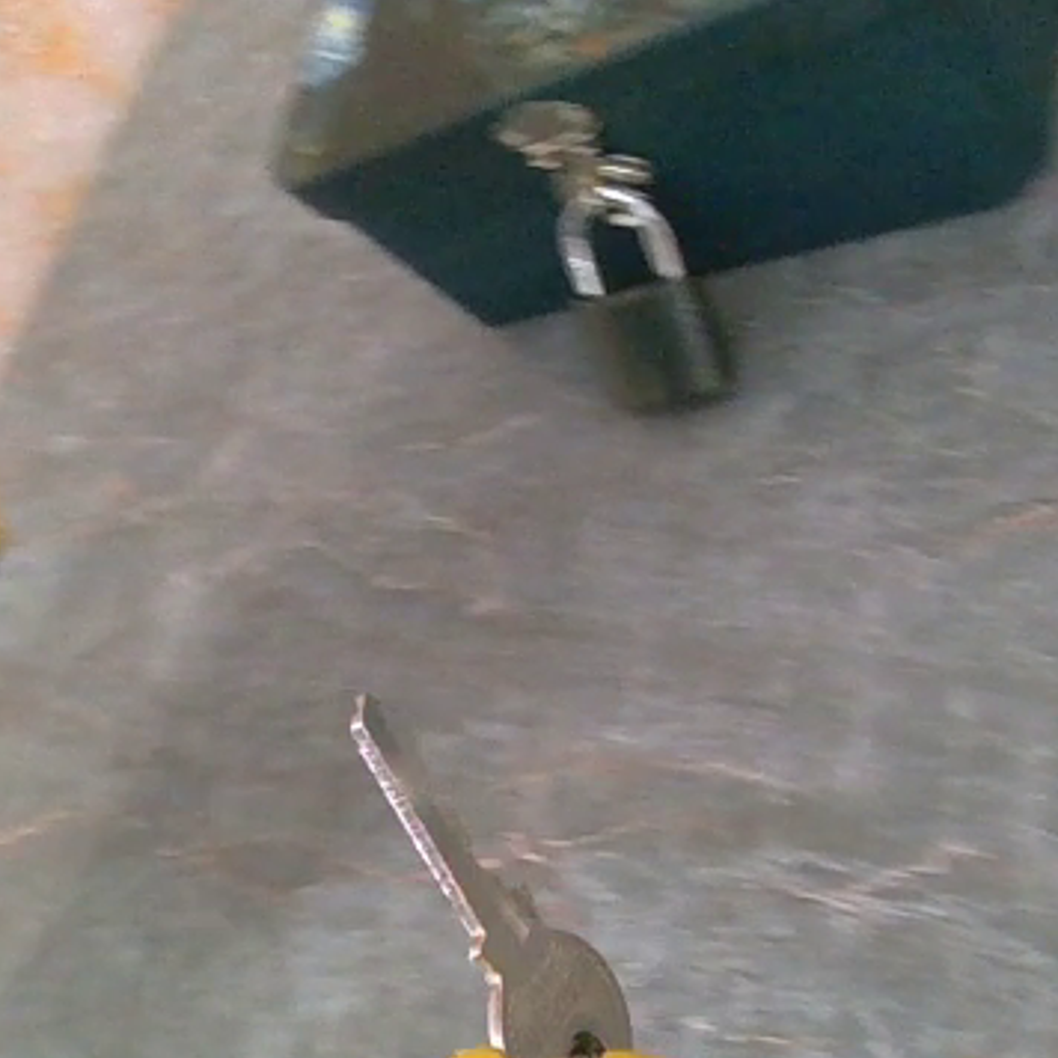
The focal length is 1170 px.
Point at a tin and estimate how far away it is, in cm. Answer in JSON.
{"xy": [809, 99], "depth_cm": 22.2}
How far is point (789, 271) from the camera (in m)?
0.28
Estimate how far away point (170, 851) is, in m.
0.36
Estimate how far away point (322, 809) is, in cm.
32.5
